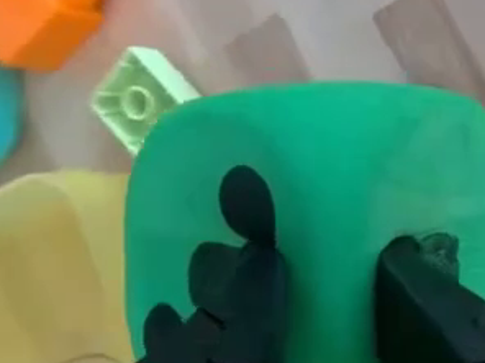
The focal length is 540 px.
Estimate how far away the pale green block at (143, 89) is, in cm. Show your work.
Actual size ≈ 3.6 cm
Edge pixels: (106, 124), (171, 64)
Size in the image = √((171 - 106)² + (124 - 64)²) = 88 px
Distance from the camera = focal length · actual size / size in the image = 540 · 3.6 / 88 = 22.1 cm
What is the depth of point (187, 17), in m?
0.22
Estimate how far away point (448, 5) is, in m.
0.19
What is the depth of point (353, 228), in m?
0.09
